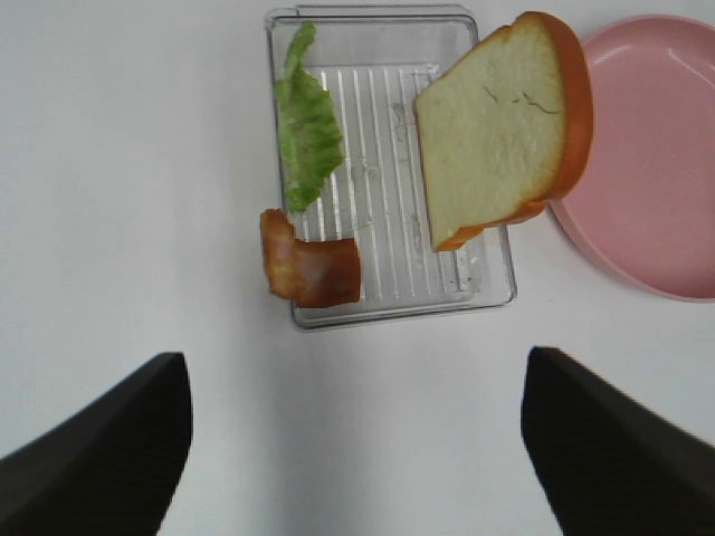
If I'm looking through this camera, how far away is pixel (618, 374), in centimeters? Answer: 37.6 centimeters
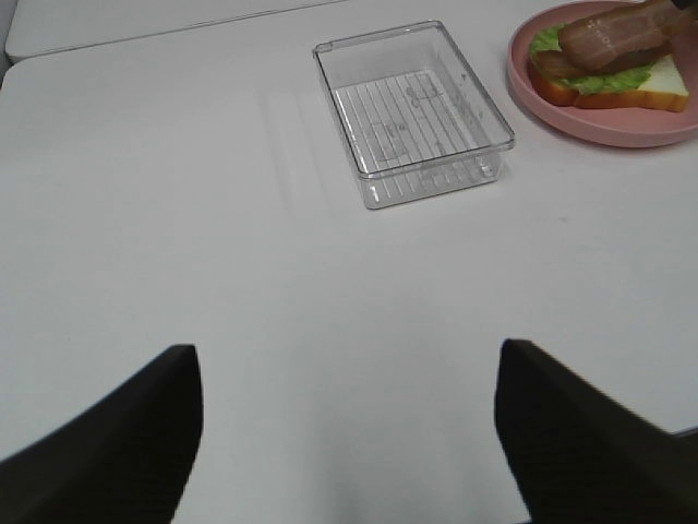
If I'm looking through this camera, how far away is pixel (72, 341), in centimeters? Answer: 40.4 centimeters
